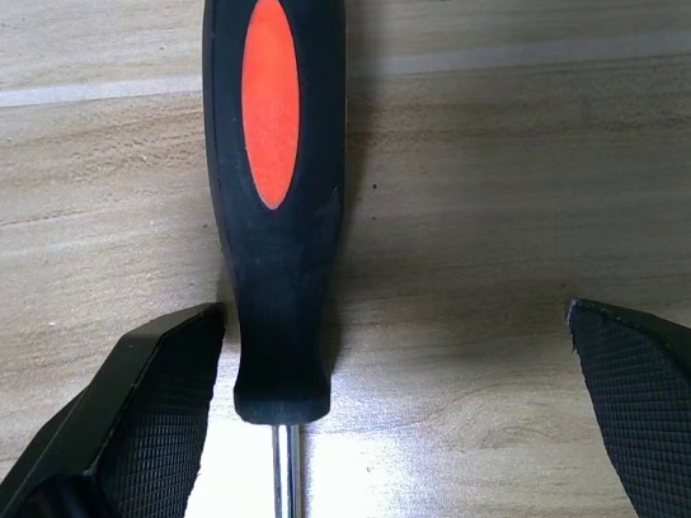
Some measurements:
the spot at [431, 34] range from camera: 4 inches
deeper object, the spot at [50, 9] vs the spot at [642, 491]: the spot at [50, 9]
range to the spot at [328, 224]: 4 inches
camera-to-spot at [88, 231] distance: 4 inches
